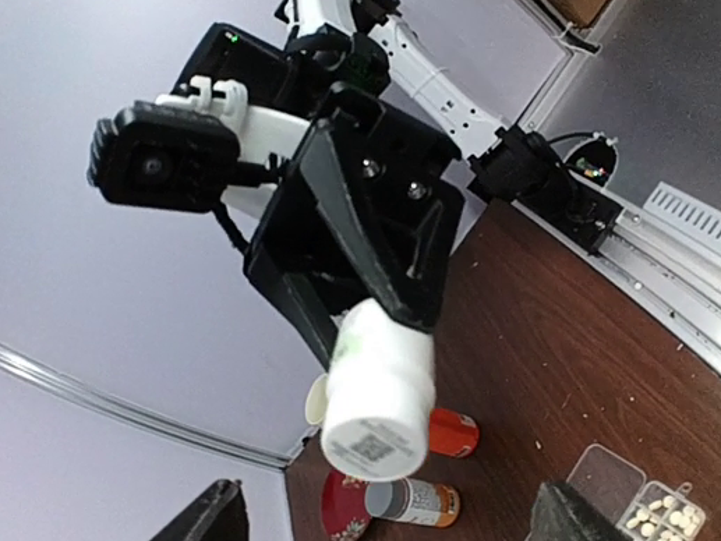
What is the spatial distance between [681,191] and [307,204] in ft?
1.445

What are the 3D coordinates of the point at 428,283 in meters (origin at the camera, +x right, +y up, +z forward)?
(0.021, -0.004, 0.144)

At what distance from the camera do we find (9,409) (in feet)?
2.230

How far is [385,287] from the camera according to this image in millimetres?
133

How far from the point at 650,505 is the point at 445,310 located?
43.5cm

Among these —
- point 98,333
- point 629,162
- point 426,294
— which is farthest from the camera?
point 98,333

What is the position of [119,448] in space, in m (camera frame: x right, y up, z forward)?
(-0.465, -0.339, 0.778)

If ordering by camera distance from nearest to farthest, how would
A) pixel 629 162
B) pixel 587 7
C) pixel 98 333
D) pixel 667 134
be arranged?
pixel 667 134
pixel 629 162
pixel 587 7
pixel 98 333

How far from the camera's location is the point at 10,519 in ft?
1.699

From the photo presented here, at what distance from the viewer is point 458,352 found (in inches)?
25.30

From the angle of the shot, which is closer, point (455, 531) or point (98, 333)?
point (455, 531)

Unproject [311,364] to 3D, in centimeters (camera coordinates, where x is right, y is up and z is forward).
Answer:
(-9.5, -18.1, 89.1)

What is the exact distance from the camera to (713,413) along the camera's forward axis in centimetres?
31.0

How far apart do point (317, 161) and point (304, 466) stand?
832 mm

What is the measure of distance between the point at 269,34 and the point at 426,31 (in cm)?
23.3

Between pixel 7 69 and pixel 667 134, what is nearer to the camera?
pixel 667 134

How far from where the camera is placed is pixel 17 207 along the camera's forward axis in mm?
639

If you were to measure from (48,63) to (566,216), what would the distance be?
769 millimetres

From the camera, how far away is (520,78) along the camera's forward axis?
2.293 feet

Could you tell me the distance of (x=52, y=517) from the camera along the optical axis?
57.1 centimetres

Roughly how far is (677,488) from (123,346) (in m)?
0.866

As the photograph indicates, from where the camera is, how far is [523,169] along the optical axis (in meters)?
0.491

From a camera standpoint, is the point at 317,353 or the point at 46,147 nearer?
the point at 317,353
